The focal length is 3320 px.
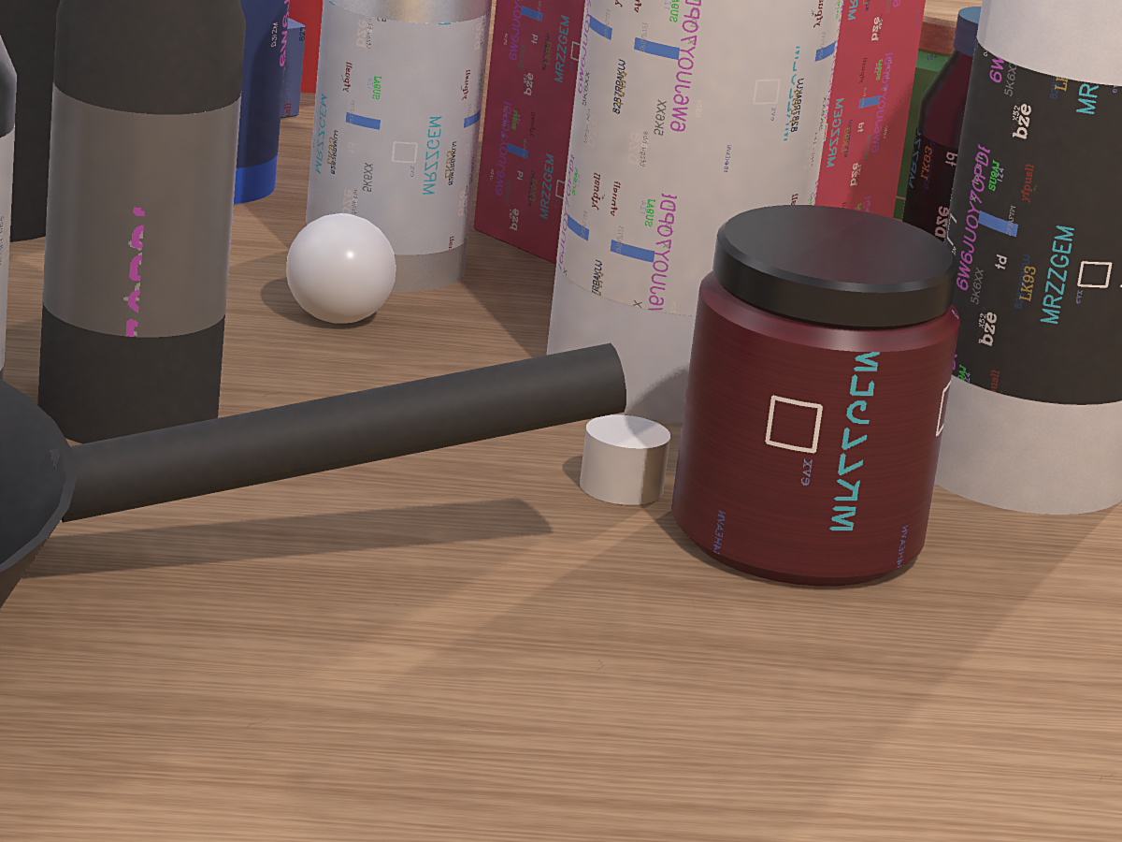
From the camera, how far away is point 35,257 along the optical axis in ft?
4.072

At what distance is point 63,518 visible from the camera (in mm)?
969

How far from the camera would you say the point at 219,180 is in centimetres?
106.4

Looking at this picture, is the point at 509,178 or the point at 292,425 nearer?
the point at 292,425

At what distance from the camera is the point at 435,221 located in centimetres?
124.2

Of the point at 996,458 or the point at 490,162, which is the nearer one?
the point at 996,458

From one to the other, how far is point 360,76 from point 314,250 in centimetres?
7.3

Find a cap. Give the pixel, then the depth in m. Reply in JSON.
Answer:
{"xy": [625, 459], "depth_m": 1.079}

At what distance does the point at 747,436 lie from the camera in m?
1.025

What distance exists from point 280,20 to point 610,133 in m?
0.224

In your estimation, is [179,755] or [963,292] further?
[963,292]

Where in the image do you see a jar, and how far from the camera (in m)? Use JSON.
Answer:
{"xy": [816, 395], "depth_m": 1.012}

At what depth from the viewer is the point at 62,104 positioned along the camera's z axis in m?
1.053

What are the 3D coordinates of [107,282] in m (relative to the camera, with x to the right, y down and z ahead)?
(-0.145, -0.044, 1.062)

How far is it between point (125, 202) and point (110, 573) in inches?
4.98

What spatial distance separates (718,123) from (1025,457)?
0.498ft

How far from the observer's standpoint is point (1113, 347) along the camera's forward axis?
43.20 inches

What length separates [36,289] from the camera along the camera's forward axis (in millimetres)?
1211

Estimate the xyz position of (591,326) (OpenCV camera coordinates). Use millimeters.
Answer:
(11, -33, 1157)
